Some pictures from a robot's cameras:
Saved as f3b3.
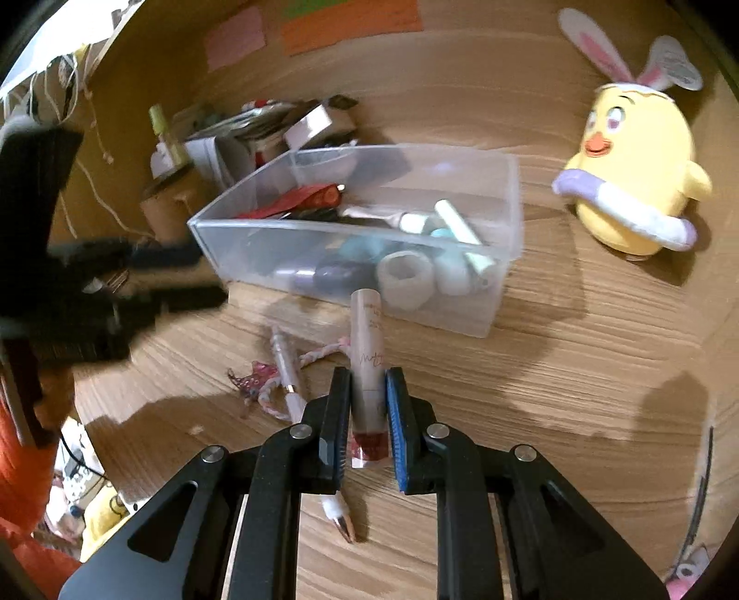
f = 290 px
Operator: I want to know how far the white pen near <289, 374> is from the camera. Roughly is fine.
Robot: 6 inches
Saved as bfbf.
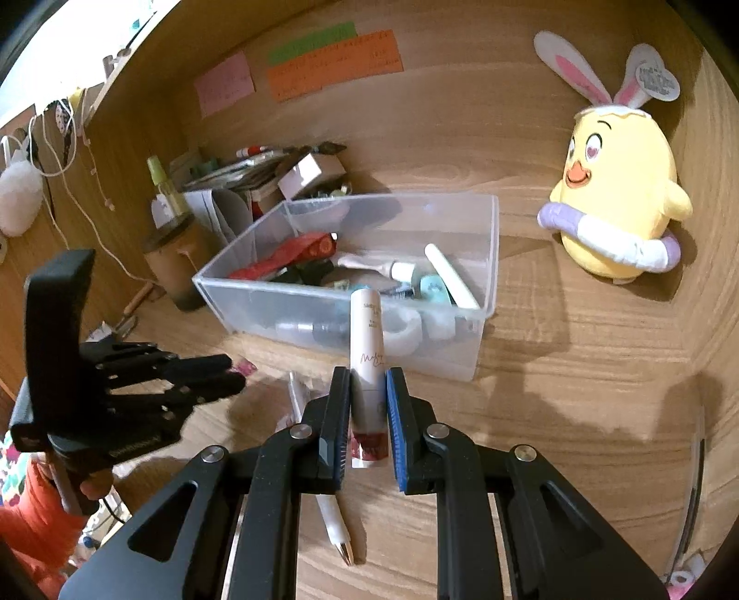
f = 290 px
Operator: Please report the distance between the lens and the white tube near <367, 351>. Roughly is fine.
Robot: 5 inches
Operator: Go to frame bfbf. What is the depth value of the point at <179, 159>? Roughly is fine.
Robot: 16 inches
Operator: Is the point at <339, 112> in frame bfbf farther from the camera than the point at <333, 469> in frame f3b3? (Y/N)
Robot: Y
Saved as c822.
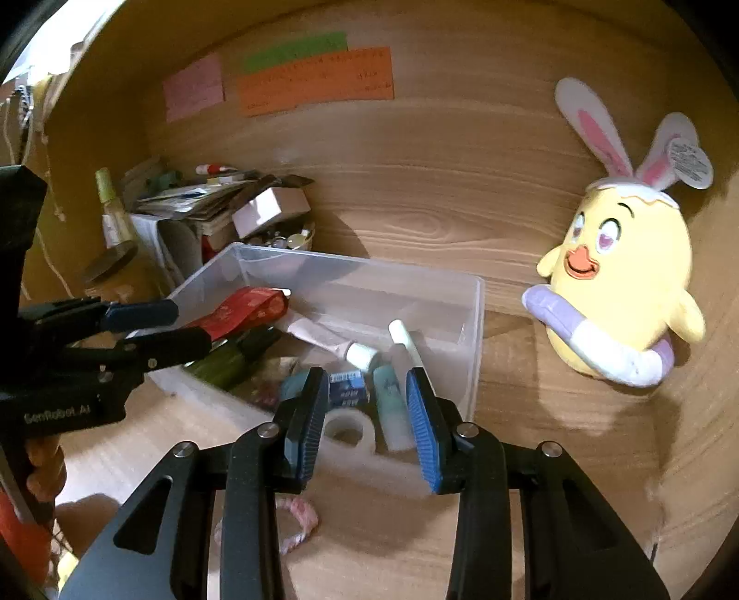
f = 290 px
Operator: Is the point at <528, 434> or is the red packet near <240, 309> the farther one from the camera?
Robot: The red packet near <240, 309>
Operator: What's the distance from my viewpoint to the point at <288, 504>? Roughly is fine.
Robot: 6 inches
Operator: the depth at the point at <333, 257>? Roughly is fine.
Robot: 10 inches
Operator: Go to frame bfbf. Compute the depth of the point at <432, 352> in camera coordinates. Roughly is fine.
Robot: 7 inches
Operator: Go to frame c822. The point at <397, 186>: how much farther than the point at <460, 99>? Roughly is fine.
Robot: 3 inches
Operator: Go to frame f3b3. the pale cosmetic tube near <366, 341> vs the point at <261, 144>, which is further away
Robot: The point at <261, 144>
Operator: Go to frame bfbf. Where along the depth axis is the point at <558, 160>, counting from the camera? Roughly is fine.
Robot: 10 inches
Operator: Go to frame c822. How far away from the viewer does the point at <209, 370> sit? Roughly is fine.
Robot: 8 inches
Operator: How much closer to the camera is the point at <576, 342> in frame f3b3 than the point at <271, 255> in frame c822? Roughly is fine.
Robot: 5 inches
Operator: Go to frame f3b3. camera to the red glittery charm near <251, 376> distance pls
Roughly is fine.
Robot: 7 inches
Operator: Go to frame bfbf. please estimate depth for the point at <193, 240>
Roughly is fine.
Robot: 12 inches
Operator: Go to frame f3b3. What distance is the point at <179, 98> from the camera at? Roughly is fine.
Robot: 14 inches
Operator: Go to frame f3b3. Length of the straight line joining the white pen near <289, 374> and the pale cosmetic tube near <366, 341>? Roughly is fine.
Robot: 3 inches
